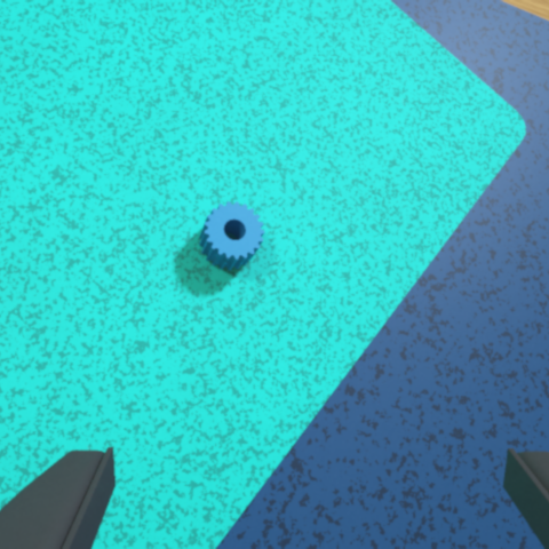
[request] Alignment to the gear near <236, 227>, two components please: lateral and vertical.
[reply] Correction is 0.019 m left and 0.013 m up.
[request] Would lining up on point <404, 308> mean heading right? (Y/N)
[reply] Y
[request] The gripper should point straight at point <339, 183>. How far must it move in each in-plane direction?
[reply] Move the gripper 0.033 m right and 0.029 m up.
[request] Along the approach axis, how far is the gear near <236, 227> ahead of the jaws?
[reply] Close to 0.174 m.
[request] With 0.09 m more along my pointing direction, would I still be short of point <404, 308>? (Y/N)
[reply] Y
